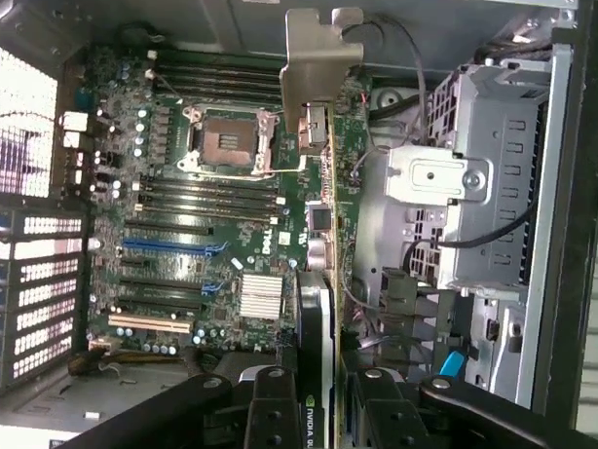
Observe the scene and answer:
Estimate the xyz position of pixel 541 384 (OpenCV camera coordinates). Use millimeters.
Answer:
(167, 110, 260)

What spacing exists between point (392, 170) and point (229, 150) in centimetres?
17.5

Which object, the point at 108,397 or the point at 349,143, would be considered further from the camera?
the point at 349,143

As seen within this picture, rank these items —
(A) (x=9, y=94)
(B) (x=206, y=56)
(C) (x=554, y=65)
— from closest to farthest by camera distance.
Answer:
(C) (x=554, y=65) < (A) (x=9, y=94) < (B) (x=206, y=56)

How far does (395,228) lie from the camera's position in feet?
1.379

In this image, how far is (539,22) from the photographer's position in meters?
0.297

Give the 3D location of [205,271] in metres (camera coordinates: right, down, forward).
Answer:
(-0.100, 0.050, 0.406)

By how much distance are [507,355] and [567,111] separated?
18.6 centimetres

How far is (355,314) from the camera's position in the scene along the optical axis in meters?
0.403

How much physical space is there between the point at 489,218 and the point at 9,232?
393 millimetres

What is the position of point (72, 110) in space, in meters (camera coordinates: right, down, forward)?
(-0.231, -0.116, 0.387)

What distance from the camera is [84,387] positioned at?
0.331m

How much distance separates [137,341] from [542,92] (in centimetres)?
44.6

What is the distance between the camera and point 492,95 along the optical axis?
1.040ft

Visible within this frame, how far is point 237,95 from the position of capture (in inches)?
15.90

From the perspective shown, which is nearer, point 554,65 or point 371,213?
point 554,65

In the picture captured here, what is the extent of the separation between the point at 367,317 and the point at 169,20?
0.350m

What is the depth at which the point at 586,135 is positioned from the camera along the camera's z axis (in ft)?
0.852

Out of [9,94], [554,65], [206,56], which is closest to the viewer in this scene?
[554,65]

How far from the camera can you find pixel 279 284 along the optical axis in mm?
399

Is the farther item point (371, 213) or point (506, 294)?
point (371, 213)

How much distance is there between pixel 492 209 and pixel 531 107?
0.093m

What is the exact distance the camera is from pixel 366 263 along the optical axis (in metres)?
0.421
